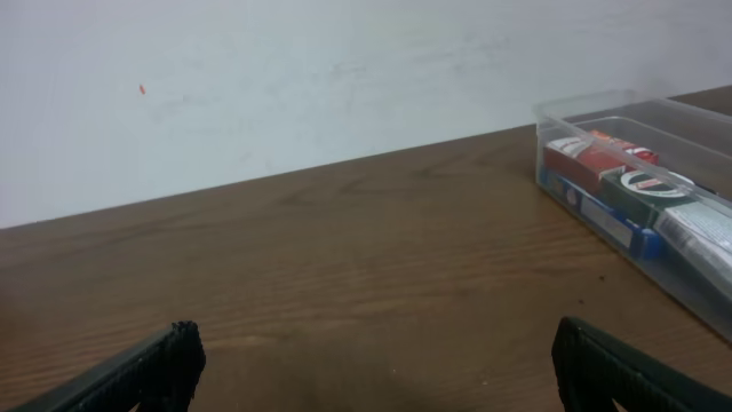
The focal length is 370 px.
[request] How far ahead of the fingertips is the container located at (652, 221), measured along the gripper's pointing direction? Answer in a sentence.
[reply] Along where the gripper points, the separation between its tips and the container located at (652, 221) is 8.1 inches.
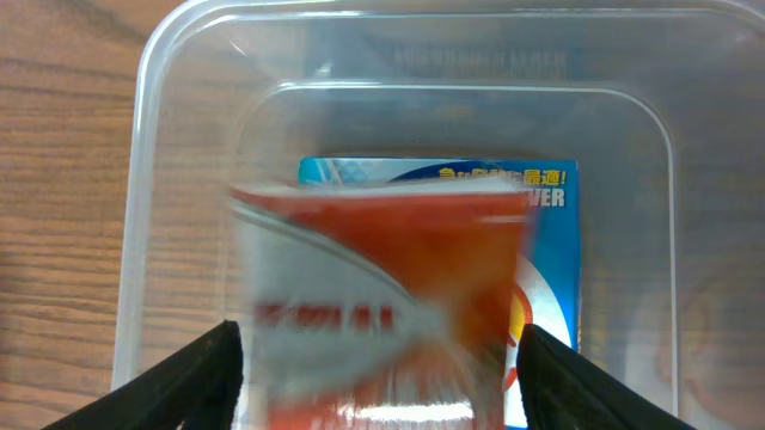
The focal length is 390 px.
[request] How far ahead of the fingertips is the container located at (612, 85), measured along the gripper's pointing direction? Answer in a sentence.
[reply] Along where the gripper points, the separation between its tips and the container located at (612, 85) is 4.1 inches.
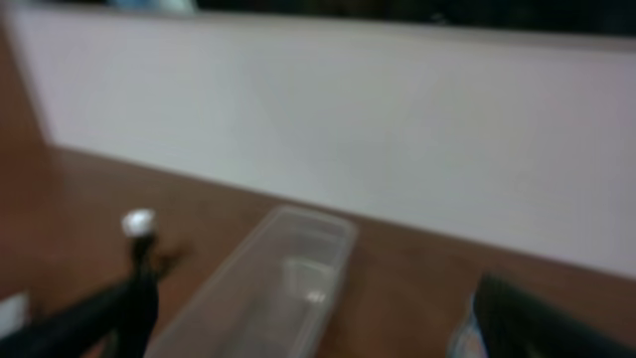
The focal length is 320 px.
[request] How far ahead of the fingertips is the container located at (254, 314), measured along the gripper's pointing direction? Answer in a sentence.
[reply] Along where the gripper points, the separation between its tips and the container located at (254, 314) is 10.0 inches.
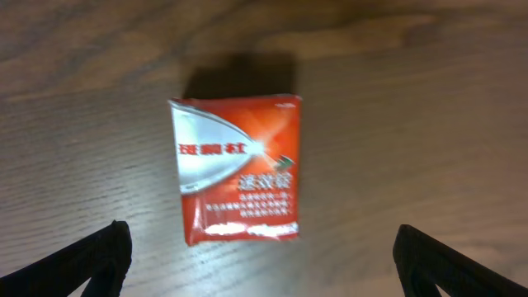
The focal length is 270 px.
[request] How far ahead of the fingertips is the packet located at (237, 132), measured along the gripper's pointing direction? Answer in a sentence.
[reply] Along where the gripper points, the separation between its tips and the packet located at (237, 132) is 2.4 inches.
